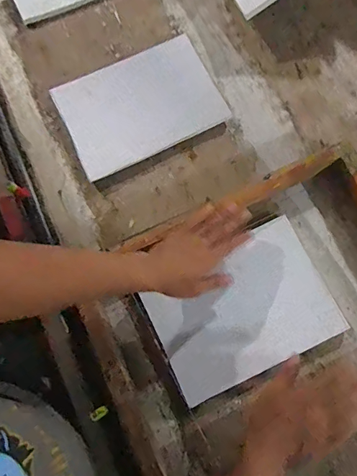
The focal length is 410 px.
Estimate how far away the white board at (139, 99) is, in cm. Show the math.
Endpoints: (70, 136), (208, 74)
Real span: about 27.4 cm
Span in the image = sqrt((208 - 70)^2 + (136 - 74)^2) = 151 px
Depth = focal length * real span / span in the image = 410 * 27.4 / 151 = 74.4 cm
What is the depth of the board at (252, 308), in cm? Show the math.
Endpoints: (163, 348), (316, 271)
Real span: about 27.0 cm
Span in the image = sqrt((316 - 163)^2 + (348 - 271)^2) = 171 px
Depth = focal length * real span / span in the image = 410 * 27.0 / 171 = 64.7 cm
